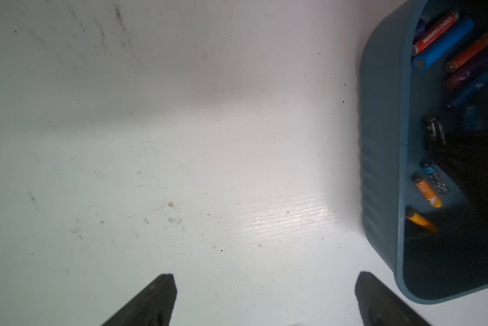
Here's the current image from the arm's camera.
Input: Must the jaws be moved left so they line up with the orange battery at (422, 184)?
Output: No.
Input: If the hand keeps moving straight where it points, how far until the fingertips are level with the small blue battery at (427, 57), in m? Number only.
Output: 0.127
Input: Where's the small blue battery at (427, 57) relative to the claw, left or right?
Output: right
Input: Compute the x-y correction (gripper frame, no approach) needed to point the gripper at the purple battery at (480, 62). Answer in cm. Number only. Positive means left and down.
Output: (-19.5, -9.2)
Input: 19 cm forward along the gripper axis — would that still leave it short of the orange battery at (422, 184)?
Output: No.
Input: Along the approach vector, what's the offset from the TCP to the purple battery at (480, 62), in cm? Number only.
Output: 13.9
